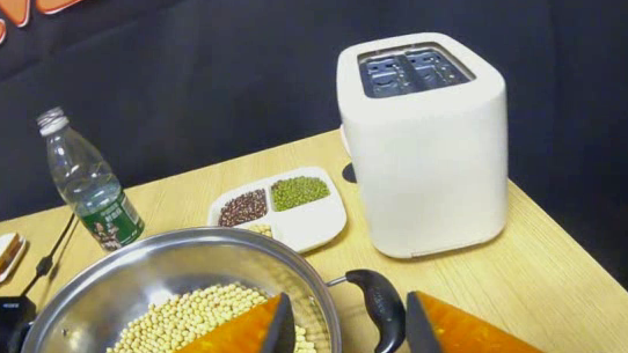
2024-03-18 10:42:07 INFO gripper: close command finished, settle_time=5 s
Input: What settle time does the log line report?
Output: 5 seconds
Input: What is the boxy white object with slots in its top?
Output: It is a toaster.
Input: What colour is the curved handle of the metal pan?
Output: The pan's handle is black.
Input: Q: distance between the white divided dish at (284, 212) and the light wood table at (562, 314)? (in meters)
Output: ~0.290 metres
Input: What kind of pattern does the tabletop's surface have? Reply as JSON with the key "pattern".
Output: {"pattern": "wood grain"}
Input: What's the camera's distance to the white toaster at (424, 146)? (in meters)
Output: ~0.234 metres
